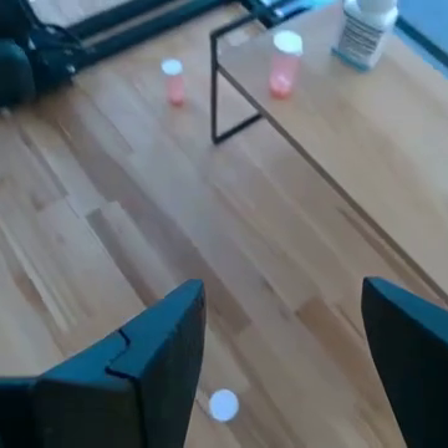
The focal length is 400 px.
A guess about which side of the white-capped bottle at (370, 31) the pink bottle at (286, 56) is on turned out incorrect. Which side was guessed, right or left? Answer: right
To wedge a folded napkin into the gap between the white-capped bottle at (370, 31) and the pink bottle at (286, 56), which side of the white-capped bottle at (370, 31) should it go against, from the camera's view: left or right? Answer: left
